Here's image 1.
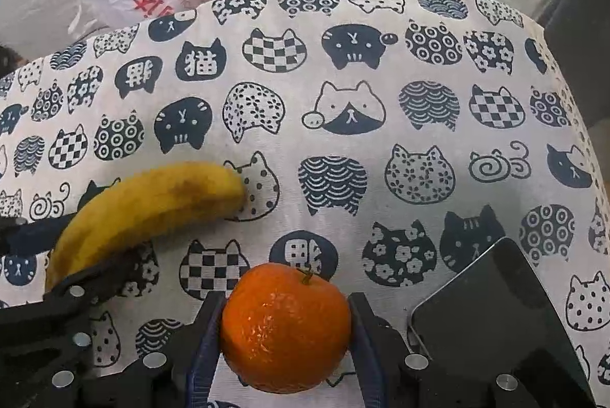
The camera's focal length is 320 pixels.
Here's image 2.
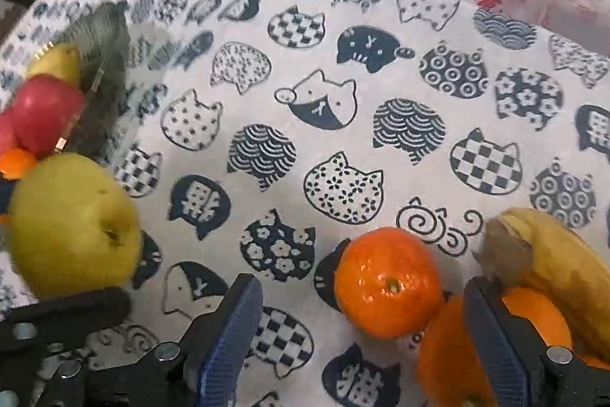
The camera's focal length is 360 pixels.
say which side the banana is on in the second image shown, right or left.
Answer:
Right.
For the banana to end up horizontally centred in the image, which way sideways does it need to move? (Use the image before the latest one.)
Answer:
Right.
